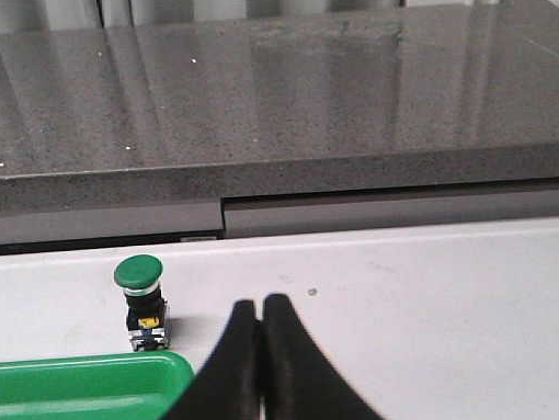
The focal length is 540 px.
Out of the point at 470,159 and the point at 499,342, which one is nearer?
the point at 499,342

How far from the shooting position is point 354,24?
976 mm

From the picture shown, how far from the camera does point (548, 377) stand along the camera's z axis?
1.422 ft

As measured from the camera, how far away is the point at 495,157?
0.550 m

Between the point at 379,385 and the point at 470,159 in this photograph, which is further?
the point at 470,159

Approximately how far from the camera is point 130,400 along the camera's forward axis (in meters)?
0.418

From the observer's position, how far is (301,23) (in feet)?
3.281

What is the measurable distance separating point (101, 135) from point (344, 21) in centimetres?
58.1

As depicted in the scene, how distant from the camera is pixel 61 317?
498 mm

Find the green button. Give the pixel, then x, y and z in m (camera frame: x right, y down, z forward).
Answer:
[140, 301], at (-0.110, 0.072, 0.429)

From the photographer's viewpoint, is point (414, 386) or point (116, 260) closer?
point (414, 386)

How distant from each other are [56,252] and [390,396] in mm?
375

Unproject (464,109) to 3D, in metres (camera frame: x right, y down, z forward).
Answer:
(0.212, -0.116, 0.629)

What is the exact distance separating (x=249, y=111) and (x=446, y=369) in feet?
1.190

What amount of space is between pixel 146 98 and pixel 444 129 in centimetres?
37.4

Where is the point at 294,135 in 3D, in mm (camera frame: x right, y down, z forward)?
(16, -81, 584)

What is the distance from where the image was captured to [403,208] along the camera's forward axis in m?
0.599

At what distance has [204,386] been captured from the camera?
0.262 feet
